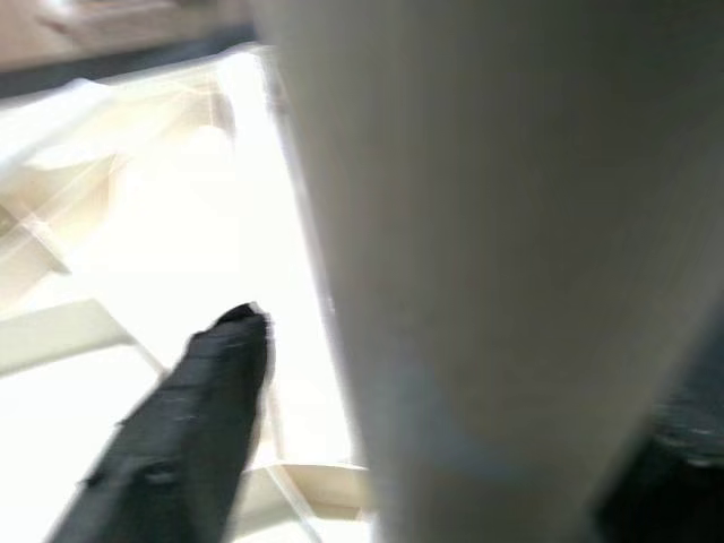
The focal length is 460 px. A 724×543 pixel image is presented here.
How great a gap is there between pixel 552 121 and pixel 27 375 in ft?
0.911

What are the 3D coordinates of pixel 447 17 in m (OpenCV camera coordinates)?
(0.009, -0.026, 0.047)

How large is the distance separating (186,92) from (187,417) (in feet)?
1.443

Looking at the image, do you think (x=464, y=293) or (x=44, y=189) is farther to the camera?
(x=44, y=189)

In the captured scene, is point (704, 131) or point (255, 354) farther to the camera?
point (255, 354)

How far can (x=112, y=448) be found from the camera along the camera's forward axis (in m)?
0.062

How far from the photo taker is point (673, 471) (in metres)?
0.062

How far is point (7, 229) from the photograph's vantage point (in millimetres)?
319

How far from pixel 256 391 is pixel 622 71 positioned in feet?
0.249

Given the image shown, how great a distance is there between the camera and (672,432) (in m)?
0.064

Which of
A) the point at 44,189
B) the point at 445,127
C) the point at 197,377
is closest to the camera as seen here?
the point at 445,127

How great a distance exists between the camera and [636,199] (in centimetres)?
4.7

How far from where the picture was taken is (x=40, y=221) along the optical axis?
326 millimetres

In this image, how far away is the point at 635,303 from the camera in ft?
0.178

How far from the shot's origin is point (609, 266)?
5.1cm

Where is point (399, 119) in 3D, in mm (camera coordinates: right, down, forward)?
(4, -15, 47)

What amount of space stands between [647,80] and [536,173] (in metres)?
0.015

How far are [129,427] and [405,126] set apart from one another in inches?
2.20

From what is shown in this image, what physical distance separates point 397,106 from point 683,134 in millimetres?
30

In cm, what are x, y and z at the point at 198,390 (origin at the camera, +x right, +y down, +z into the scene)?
(-2.4, 1.9, 6.8)

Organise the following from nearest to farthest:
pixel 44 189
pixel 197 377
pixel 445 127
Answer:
pixel 445 127 → pixel 197 377 → pixel 44 189

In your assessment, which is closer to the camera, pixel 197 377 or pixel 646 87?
pixel 646 87

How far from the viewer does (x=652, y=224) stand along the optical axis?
0.048 meters
